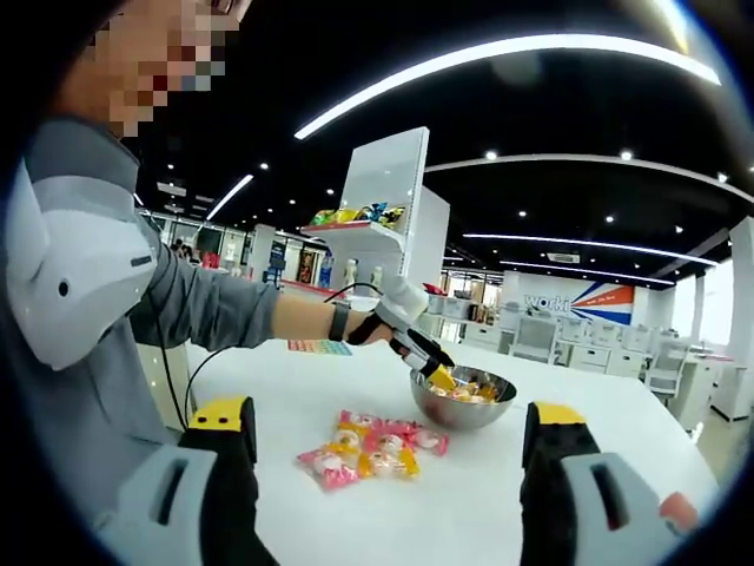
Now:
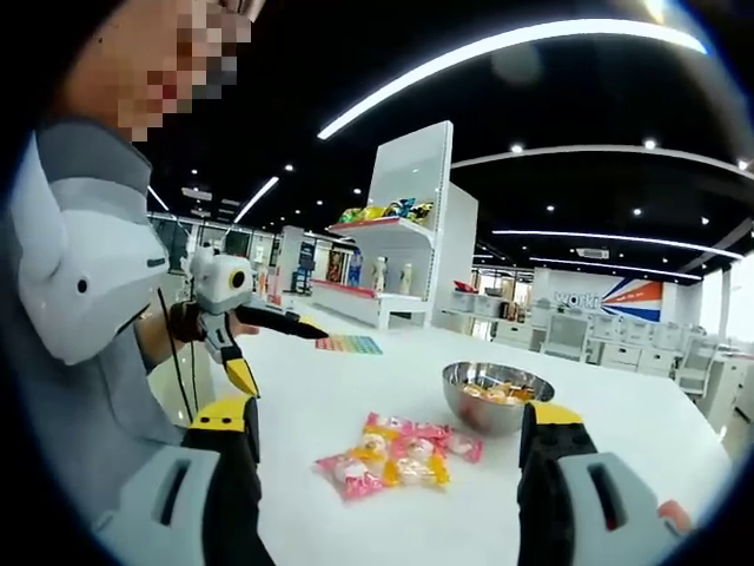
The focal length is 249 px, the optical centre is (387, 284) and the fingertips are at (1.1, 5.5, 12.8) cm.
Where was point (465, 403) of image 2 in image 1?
[432, 402]
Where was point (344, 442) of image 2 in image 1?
[320, 438]
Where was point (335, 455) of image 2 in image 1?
[313, 450]
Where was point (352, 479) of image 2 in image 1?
[330, 470]
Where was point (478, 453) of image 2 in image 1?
[445, 447]
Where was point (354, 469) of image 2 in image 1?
[331, 462]
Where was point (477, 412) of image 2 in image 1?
[443, 409]
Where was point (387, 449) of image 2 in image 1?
[360, 444]
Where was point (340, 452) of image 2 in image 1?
[317, 448]
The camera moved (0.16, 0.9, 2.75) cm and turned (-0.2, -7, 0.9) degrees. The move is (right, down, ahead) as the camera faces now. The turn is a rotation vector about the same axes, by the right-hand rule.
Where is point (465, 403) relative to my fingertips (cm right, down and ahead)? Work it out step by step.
Same point in image 1: (432, 402)
Lens distortion: too large to triangulate
Depth by eye ≈ 31.1 cm
Right of the camera ≈ 11.1 cm
Down from the camera ≈ 16.9 cm
Offset = (right, down, depth) - fingertips = (11.1, 16.9, 31.1) - (1.1, 5.5, 12.8) = (10.0, 11.4, 18.3) cm
Between the fingers? no
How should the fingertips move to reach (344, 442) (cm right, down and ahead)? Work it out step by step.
Same point in image 1: (320, 438)
Lens distortion: too large to triangulate
Depth by eye ≈ 28.8 cm
Right of the camera ≈ -5.9 cm
Down from the camera ≈ 21.7 cm
Offset = (right, down, depth) - fingertips = (-5.9, 21.7, 28.8) - (1.1, 5.5, 12.8) = (-7.0, 16.2, 16.0) cm
Between the fingers? no
